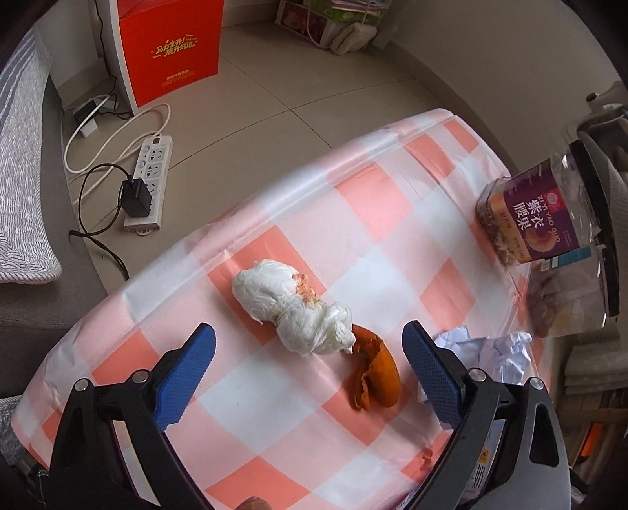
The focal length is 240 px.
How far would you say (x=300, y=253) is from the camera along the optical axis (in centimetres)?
16.0

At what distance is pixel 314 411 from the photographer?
0.136 meters

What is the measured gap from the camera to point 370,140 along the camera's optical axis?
8.24 inches

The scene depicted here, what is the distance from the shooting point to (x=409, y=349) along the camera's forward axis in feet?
0.336

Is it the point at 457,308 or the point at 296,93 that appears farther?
the point at 296,93

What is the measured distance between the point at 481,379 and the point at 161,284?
168mm

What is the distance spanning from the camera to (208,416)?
117 millimetres

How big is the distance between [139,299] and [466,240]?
287mm

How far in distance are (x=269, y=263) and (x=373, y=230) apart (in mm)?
92

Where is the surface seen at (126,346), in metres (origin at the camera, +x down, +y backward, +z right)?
(0.054, -0.113, -0.114)

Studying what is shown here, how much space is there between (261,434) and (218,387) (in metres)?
0.042

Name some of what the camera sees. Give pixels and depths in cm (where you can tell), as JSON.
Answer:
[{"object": "checked tablecloth", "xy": [373, 204], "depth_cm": 18.7}, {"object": "crumpled white tissue wad", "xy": [290, 306], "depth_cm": 11.7}, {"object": "red box", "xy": [168, 47]}, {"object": "orange peel", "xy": [373, 377], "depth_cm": 13.6}]

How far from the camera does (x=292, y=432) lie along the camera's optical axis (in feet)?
0.420

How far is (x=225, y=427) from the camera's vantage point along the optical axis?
11.8cm

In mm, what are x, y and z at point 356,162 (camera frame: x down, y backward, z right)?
(-84, -195, 41)

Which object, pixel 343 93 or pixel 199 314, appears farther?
pixel 343 93

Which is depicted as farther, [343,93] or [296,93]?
[343,93]

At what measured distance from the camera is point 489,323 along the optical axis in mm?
196
